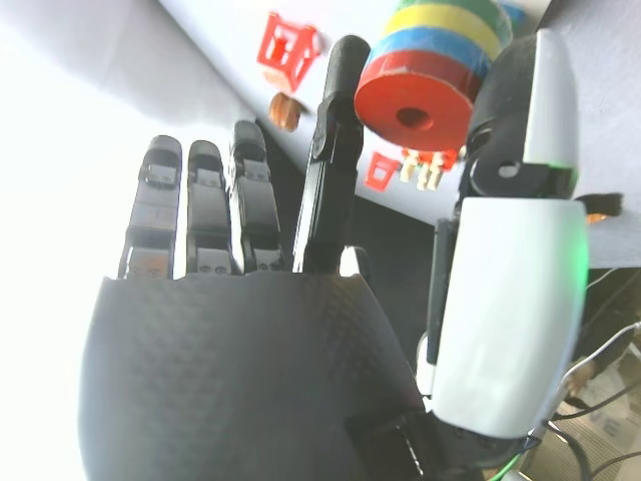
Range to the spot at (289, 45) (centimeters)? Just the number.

22.6

